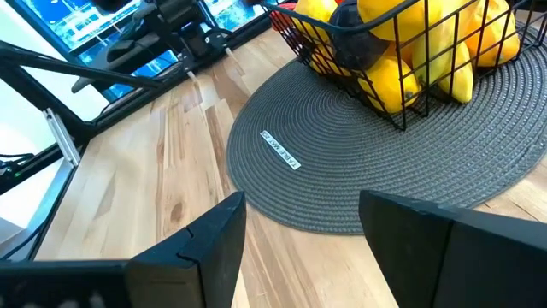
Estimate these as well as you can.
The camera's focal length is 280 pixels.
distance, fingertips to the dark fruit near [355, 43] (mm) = 181
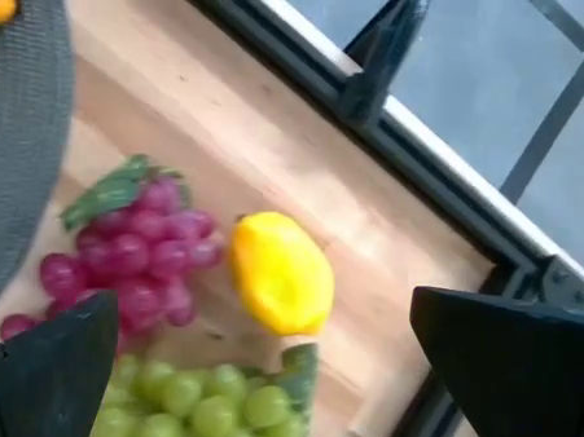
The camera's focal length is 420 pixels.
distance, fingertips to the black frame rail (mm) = 190
